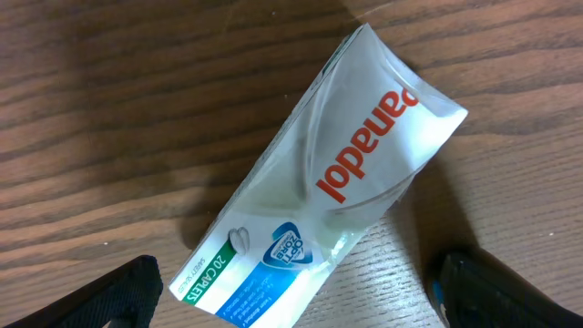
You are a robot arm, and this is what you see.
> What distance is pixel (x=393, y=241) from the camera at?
Depth: 14 cm.
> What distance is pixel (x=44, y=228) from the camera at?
Depth: 13 cm.
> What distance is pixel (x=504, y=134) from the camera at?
Depth: 14 cm.
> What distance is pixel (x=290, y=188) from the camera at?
Depth: 10 cm.
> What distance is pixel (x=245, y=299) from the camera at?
Depth: 11 cm.
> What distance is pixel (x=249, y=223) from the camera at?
Depth: 10 cm.
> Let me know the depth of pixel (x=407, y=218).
About 14 cm from the camera.
